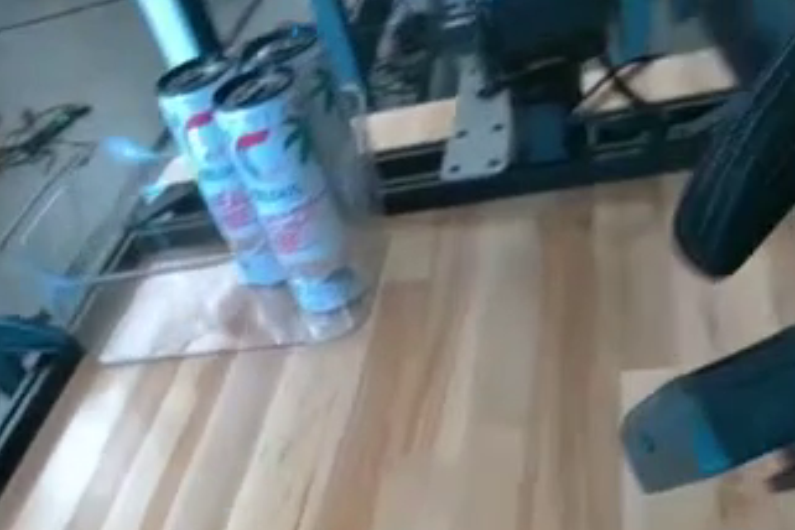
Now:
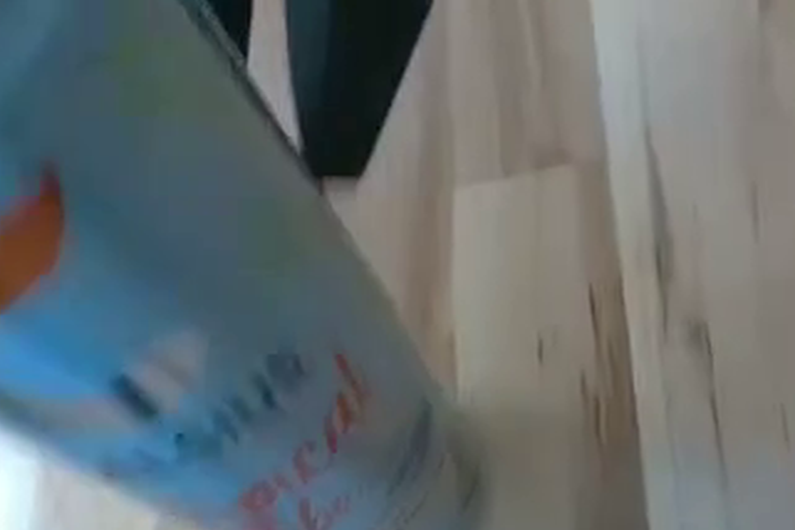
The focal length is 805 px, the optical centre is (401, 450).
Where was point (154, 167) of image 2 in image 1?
moved
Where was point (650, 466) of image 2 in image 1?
out of view
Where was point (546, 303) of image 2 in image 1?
out of view
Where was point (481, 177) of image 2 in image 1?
out of view
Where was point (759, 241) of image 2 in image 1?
out of view
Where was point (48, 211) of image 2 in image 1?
moved
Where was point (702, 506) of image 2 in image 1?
out of view
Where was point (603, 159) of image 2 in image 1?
out of view
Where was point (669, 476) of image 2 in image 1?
out of view
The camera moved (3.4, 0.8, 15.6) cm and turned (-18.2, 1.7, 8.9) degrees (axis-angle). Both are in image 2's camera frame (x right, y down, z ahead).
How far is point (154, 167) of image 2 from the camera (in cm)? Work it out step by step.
Match in image 1: it moved, so can't triangulate
Depth ≈ 7.6 cm
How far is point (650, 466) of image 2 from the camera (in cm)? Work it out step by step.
Match in image 1: out of view, so can't triangulate
Depth ≈ 18.4 cm
